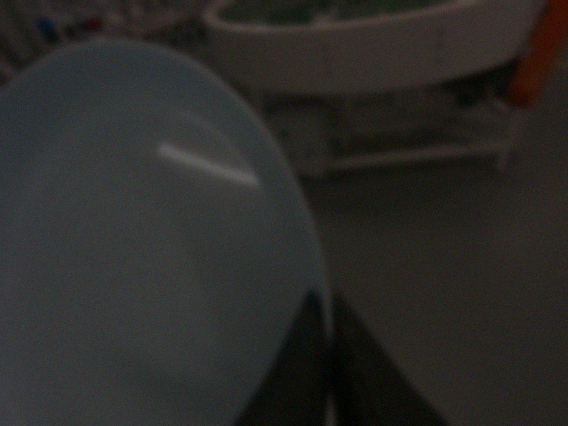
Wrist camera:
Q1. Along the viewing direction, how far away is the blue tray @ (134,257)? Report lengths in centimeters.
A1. Estimated at 13.3 centimetres.

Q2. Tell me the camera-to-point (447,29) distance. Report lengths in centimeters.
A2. It's about 117.5 centimetres away.

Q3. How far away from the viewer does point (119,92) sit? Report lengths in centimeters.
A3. About 13.0 centimetres.

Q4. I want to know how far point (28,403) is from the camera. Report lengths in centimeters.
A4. It's about 14.1 centimetres away.

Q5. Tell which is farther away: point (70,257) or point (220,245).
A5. Point (70,257), I'd say.

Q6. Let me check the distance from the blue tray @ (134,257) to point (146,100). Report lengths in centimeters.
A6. approx 5.8 centimetres

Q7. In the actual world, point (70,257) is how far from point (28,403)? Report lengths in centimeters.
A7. About 5.9 centimetres apart.

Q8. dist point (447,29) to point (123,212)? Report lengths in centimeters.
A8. They're about 135.3 centimetres apart.

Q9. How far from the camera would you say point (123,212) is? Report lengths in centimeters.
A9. Roughly 13.6 centimetres.

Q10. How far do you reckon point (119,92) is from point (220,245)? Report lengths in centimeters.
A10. I'd say 7.0 centimetres.

